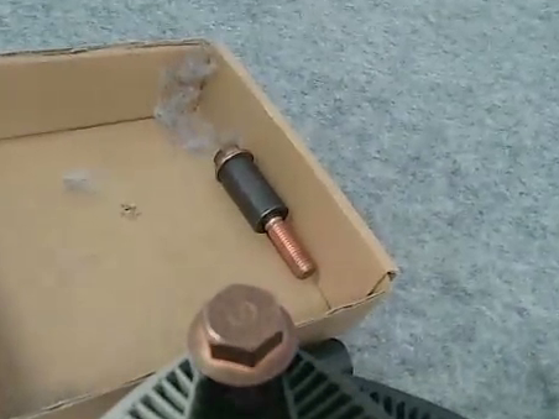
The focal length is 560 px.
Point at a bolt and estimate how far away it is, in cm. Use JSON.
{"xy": [246, 331], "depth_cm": 11.0}
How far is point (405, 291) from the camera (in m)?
0.30
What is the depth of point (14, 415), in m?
0.20
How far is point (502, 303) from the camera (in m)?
0.30
